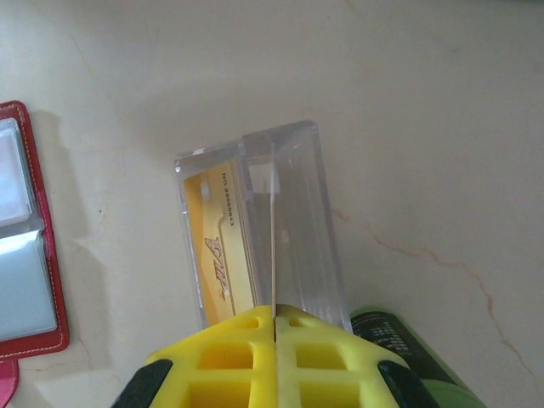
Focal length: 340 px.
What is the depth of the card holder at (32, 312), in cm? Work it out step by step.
True span ≈ 12.9 cm
Edges: (34, 144), (34, 354)
Apparent span = 354 - 144 = 210 px
Depth = focal length × true span / apparent span = 340 × 12.9 / 210 = 20.9 cm
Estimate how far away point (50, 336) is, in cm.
20.0
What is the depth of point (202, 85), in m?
0.20
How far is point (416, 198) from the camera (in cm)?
19.0
